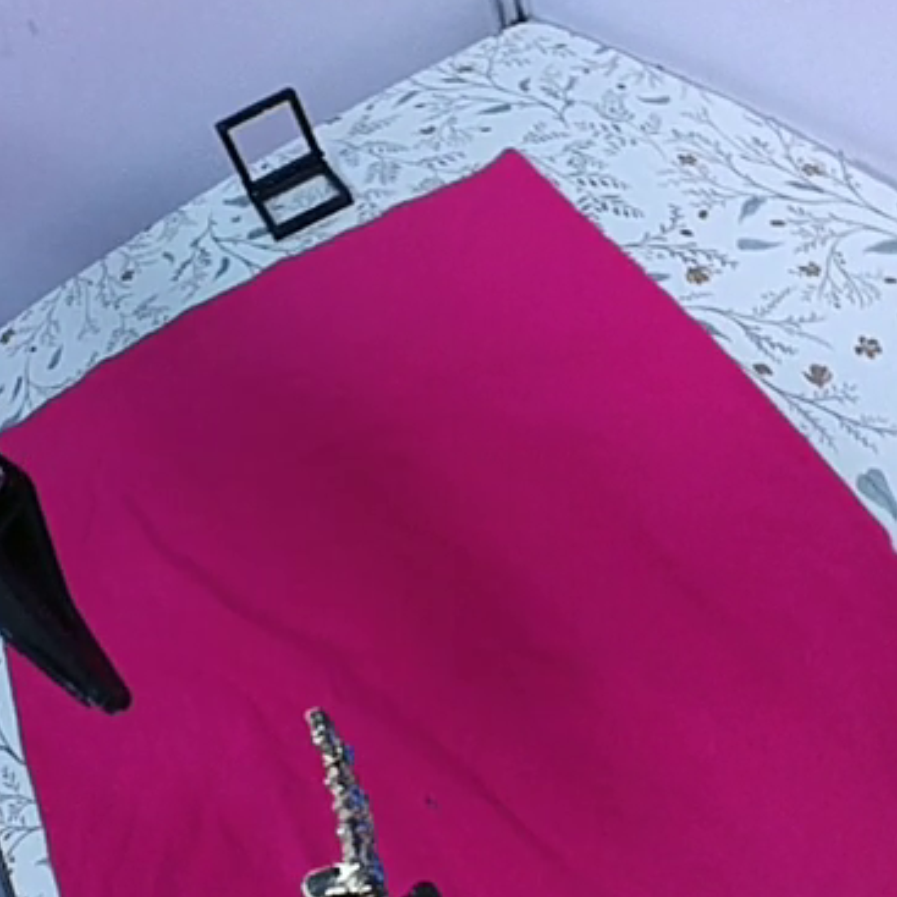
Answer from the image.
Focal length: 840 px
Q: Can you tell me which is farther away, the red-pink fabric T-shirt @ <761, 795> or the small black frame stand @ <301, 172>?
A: the small black frame stand
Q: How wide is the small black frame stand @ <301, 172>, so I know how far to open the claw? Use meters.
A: approx. 0.072m
